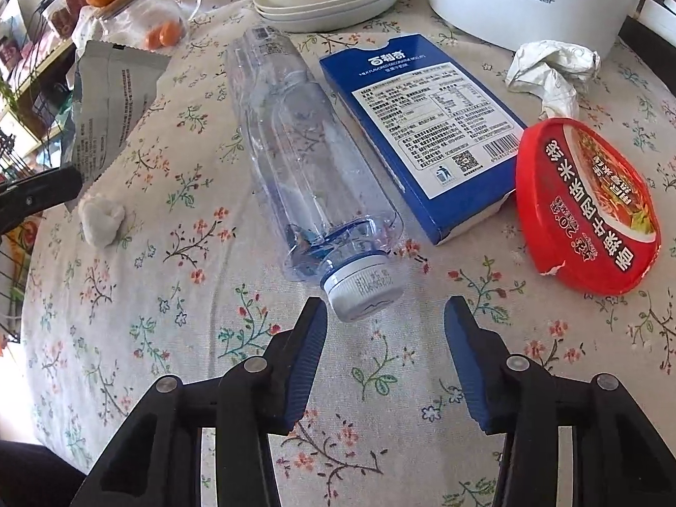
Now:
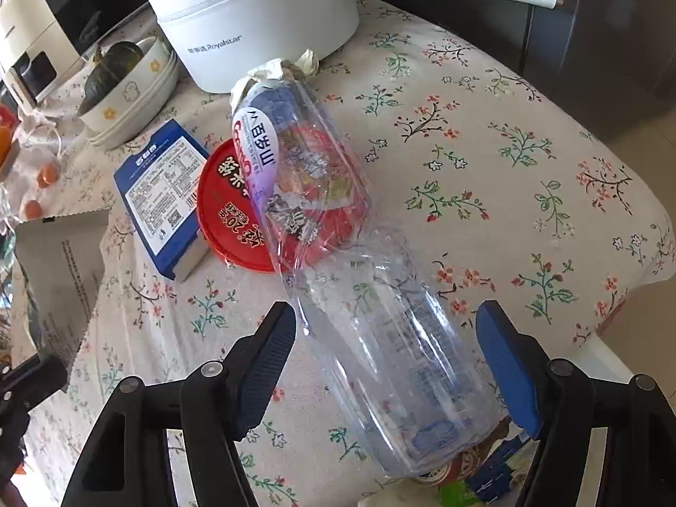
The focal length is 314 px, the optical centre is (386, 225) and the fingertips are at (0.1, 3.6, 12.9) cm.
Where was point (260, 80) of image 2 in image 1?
[565, 58]
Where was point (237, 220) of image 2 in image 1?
[569, 222]
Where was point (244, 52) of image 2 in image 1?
[540, 16]
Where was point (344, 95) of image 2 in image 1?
[612, 115]
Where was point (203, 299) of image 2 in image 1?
[476, 280]
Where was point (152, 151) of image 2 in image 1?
[399, 58]
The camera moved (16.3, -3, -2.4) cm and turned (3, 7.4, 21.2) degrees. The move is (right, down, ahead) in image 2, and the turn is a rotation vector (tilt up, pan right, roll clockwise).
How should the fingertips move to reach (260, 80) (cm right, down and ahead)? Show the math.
Same point in image 1: (565, 58)
Lens distortion: too large to triangulate
Depth by eye ≈ 22.6 cm
Right of the camera ≈ -10.5 cm
Down from the camera ≈ -12.1 cm
From the fingertips = (right, down, depth) - fingertips = (-10.5, -12.1, 22.6) - (0.1, 3.6, 12.9) = (-10.6, -15.7, 9.7) cm
Is that point where the fingertips would close? no
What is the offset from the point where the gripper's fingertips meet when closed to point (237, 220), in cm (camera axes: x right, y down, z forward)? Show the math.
Same point in image 1: (569, 222)
Lens distortion: too large to triangulate
Depth by eye ≈ 18.4 cm
Right of the camera ≈ -9.5 cm
Down from the camera ≈ -0.3 cm
From the fingertips = (right, down, depth) - fingertips = (-9.5, -0.3, 18.4) - (0.1, 3.6, 12.9) = (-9.6, -3.9, 5.5) cm
Is that point where the fingertips would close? no
